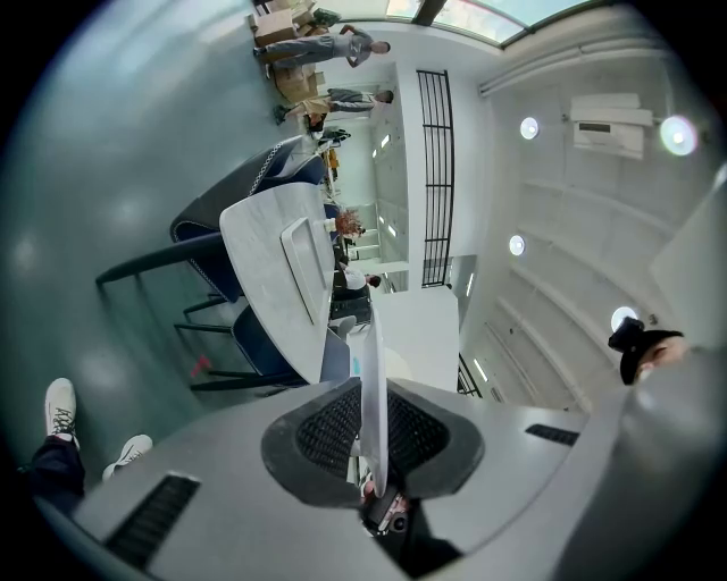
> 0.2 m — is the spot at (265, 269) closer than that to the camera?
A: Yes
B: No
B
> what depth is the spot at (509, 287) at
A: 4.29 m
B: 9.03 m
A
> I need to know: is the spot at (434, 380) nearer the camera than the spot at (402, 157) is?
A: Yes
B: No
A
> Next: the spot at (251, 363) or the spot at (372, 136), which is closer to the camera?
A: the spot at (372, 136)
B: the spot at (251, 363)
B
